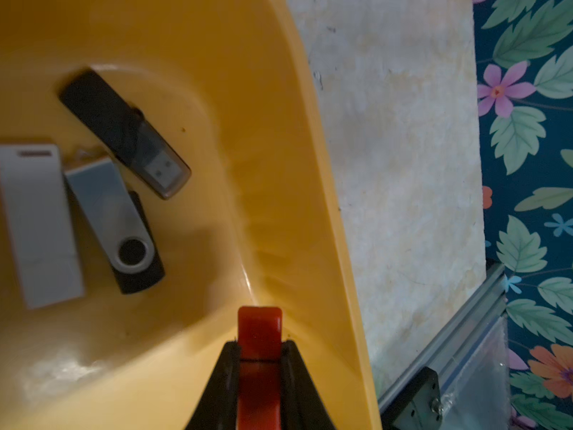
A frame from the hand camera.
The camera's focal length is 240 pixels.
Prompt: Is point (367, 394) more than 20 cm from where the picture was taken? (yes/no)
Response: no

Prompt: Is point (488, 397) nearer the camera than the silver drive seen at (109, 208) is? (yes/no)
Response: no

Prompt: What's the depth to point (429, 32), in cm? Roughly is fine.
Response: 24 cm

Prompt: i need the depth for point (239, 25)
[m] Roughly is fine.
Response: 0.08 m

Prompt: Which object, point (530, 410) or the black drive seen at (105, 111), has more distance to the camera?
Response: point (530, 410)

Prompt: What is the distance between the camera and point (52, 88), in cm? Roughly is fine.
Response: 9 cm

